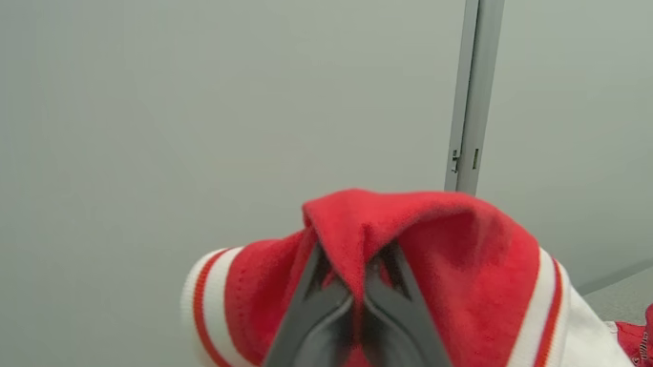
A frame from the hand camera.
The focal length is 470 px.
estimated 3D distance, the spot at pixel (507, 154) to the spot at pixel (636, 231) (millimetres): 640
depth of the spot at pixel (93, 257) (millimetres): 477
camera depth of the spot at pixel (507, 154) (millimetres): 799
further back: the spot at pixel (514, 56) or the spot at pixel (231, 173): spot at pixel (514, 56)
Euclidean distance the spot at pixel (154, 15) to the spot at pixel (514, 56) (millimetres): 550
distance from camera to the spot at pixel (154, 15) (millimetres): 449
